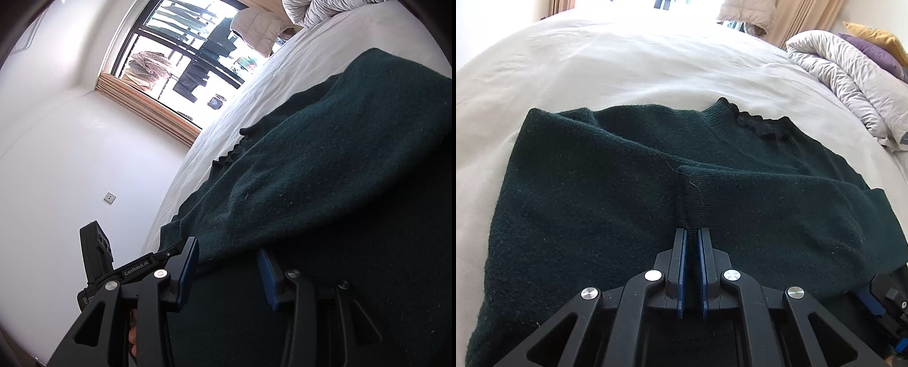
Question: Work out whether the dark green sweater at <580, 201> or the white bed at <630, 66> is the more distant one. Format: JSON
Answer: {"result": "white bed"}

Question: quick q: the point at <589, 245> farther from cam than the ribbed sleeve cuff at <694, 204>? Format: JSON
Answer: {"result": false}

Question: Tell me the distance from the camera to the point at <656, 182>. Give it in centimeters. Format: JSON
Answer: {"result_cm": 16.0}

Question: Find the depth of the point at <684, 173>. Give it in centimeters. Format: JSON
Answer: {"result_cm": 16.6}

